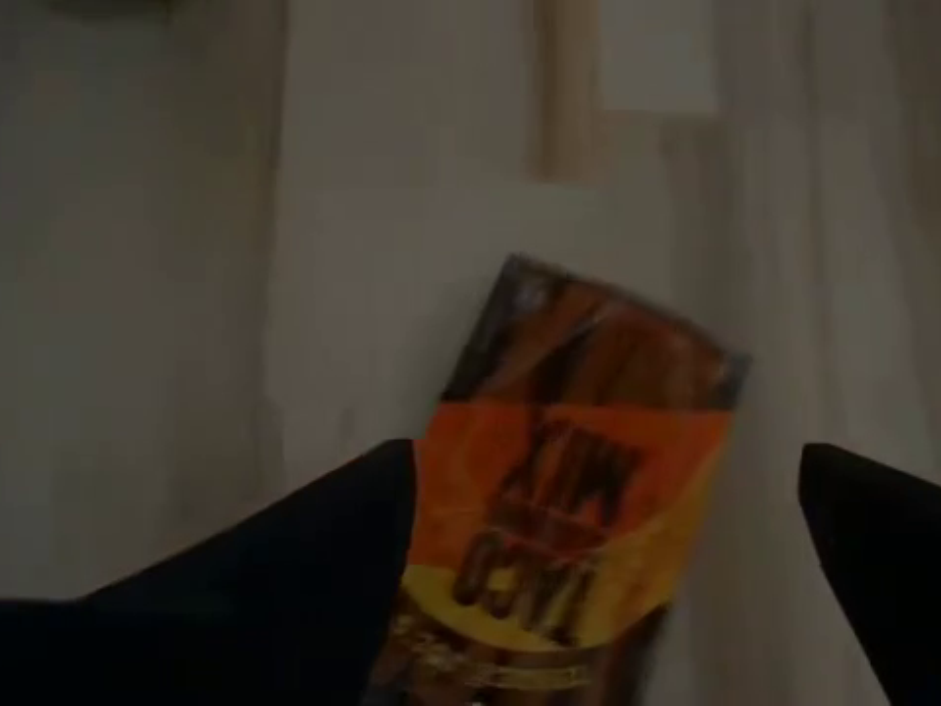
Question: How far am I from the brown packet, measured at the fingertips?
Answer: 5.2 centimetres

